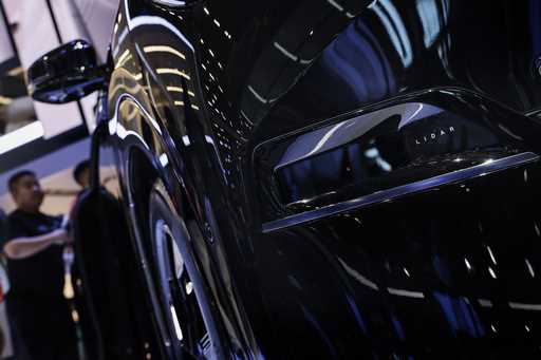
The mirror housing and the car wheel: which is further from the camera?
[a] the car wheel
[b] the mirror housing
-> b
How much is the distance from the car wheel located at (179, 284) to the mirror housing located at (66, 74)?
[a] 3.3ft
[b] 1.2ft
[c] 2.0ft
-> a
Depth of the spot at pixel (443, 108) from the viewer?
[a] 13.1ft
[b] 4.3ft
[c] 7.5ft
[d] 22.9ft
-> c
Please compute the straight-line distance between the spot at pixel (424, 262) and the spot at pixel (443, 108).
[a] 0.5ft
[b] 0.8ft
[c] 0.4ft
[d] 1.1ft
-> d
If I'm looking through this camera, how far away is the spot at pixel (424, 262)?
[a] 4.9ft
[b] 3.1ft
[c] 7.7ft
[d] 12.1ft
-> c
